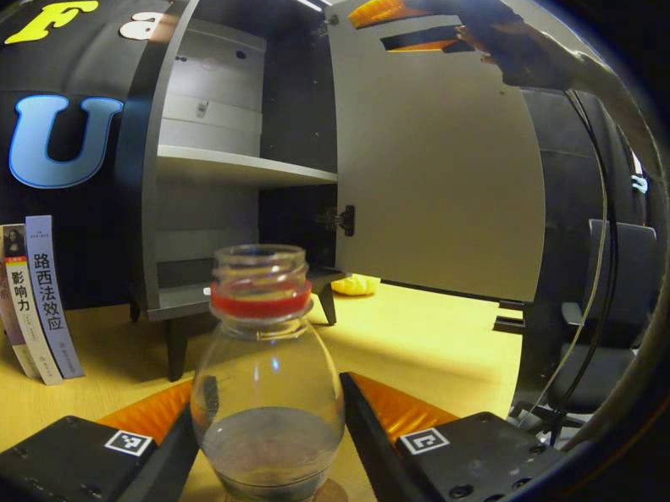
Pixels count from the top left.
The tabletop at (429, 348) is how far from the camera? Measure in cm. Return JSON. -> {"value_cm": 50.4}
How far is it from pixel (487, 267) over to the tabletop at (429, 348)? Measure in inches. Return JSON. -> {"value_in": 9.5}
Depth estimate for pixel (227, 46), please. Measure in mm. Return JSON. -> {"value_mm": 531}
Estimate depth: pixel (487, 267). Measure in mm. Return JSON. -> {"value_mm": 363}
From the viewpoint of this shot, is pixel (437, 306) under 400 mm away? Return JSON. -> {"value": false}
